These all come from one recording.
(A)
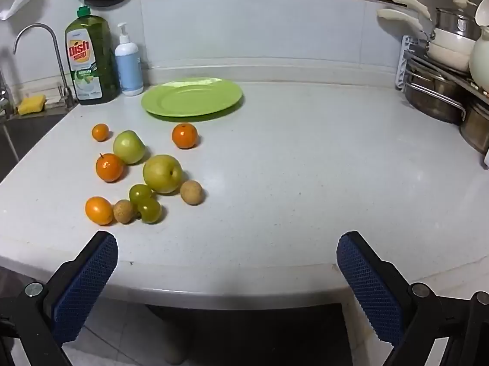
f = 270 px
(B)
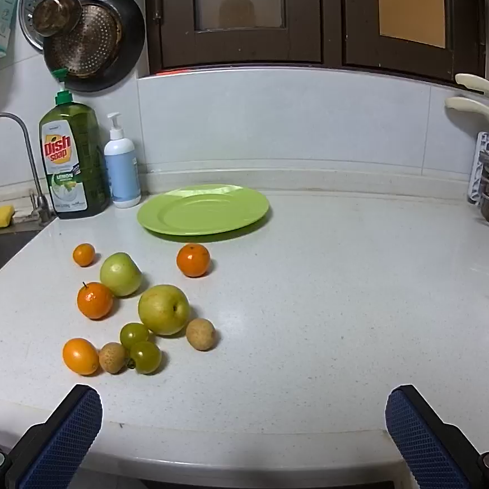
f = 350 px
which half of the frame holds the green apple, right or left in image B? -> left
